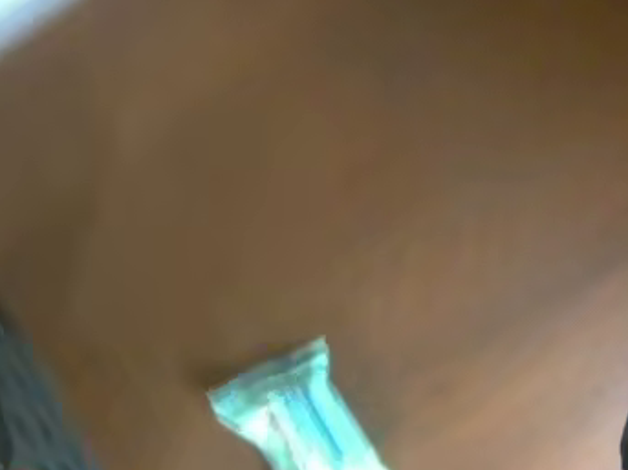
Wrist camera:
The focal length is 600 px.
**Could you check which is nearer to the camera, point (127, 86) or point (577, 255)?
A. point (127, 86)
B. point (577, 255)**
B. point (577, 255)

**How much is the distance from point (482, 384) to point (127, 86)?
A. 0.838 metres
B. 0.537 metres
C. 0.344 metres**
C. 0.344 metres

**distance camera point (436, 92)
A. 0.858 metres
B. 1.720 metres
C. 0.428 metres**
C. 0.428 metres

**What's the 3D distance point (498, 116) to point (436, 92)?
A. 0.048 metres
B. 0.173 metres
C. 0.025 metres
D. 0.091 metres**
A. 0.048 metres

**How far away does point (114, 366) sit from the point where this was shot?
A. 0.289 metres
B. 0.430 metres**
B. 0.430 metres

